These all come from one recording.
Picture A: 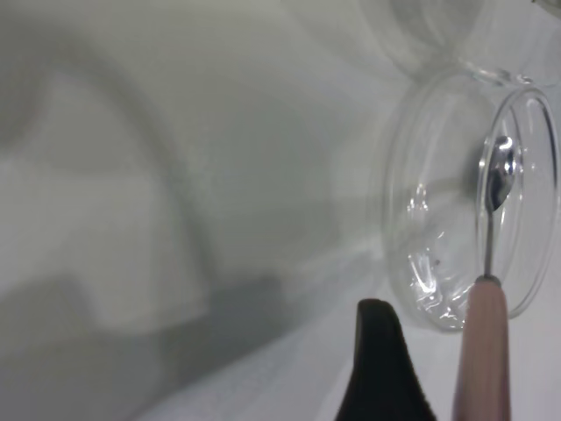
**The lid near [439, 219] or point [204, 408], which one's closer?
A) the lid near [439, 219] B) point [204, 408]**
B)

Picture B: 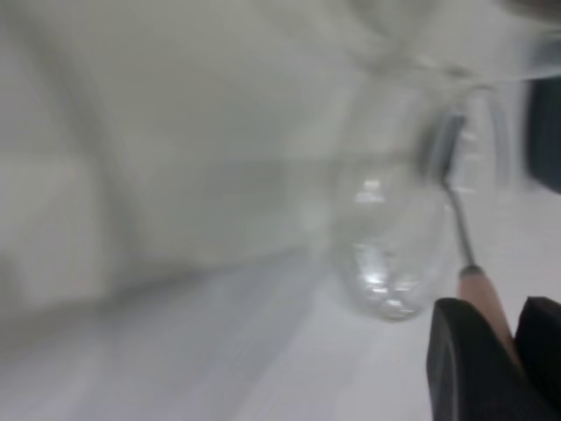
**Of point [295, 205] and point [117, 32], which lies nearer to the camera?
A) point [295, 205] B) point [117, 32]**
B)

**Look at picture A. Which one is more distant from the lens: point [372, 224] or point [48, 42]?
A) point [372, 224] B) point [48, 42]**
A)

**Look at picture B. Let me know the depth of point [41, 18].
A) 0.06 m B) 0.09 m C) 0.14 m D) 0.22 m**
B)

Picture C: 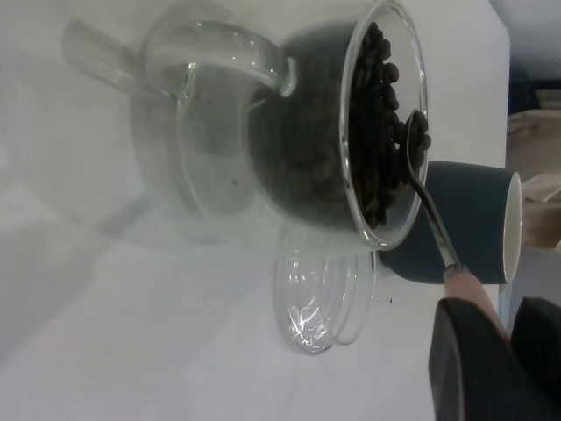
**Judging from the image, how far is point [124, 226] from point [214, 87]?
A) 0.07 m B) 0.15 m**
A)

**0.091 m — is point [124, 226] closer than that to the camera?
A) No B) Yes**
A)

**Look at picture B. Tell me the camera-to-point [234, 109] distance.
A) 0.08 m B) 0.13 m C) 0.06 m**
B)

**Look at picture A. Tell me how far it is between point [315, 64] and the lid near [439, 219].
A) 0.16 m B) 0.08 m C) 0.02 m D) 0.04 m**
B)

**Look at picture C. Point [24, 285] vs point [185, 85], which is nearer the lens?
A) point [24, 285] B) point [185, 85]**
A)

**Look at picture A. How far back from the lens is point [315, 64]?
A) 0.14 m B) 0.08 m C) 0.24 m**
A)

